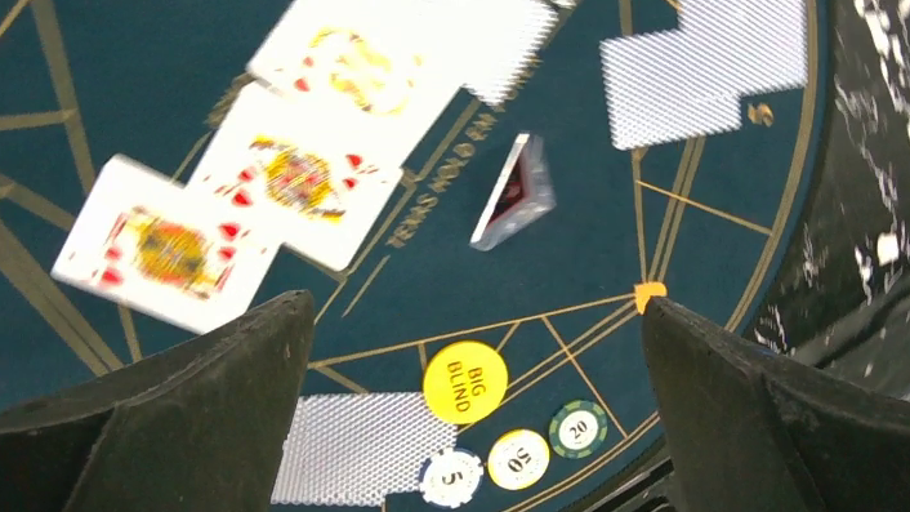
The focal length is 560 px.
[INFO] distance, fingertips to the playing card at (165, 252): 8.0 inches
